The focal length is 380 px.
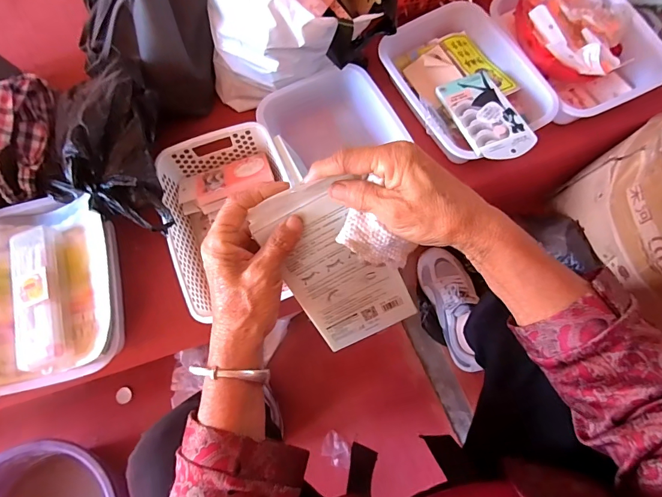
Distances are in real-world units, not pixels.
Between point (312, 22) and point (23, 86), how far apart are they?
47.7 cm

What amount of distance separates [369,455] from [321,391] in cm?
32.8

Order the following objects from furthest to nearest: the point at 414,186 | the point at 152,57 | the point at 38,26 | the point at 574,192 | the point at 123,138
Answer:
the point at 38,26
the point at 574,192
the point at 152,57
the point at 123,138
the point at 414,186

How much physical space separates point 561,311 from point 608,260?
496 mm

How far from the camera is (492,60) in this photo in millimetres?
707

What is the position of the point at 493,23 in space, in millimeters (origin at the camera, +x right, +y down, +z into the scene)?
(299, -413, 701)

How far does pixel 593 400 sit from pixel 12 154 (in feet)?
2.670

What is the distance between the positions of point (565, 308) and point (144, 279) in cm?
65.2

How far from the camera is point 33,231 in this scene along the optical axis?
0.578 m

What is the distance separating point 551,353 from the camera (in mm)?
281

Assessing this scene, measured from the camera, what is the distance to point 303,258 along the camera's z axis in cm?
31.5

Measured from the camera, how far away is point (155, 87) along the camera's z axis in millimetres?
637

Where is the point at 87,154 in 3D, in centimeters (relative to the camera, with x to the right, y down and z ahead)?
(-34.0, -13.1, 52.3)

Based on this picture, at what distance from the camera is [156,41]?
60.8 cm

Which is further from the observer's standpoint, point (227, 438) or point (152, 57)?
point (152, 57)

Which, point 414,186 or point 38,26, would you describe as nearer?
point 414,186

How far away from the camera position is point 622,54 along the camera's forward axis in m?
0.688

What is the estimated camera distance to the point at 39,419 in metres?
0.749

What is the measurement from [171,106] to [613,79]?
80.3 cm

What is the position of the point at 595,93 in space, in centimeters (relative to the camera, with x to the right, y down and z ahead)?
(48.3, -28.4, 70.0)

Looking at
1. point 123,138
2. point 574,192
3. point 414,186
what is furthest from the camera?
point 574,192

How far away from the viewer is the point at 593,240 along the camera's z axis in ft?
2.199

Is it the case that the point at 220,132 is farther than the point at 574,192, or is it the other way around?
the point at 574,192
